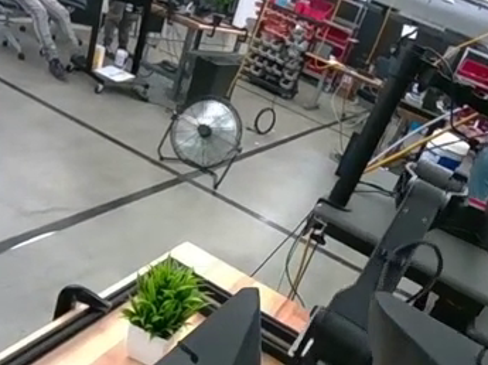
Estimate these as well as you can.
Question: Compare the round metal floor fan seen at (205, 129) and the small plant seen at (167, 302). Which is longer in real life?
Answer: the round metal floor fan

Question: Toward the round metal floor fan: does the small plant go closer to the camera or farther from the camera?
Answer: farther

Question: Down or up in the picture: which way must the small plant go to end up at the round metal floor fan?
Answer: up

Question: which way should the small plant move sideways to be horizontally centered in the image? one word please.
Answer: right

